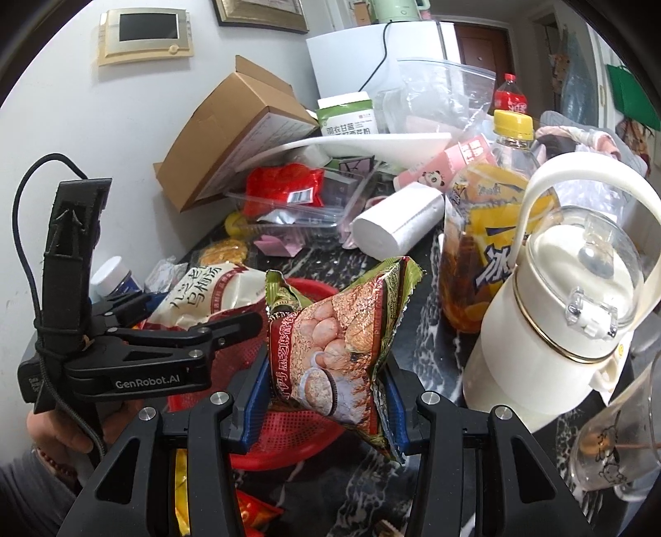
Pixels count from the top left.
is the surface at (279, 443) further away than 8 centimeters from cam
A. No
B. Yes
B. Yes

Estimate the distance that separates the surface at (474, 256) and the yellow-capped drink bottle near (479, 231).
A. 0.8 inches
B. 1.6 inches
A. 0.8 inches

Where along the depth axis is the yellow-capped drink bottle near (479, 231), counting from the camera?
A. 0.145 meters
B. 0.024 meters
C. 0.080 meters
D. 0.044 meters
A. 0.145 meters

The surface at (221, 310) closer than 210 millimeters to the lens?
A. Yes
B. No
A. Yes

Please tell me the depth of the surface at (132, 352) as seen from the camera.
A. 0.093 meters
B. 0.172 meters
A. 0.093 meters

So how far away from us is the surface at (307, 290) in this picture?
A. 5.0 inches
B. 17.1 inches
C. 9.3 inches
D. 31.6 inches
C. 9.3 inches

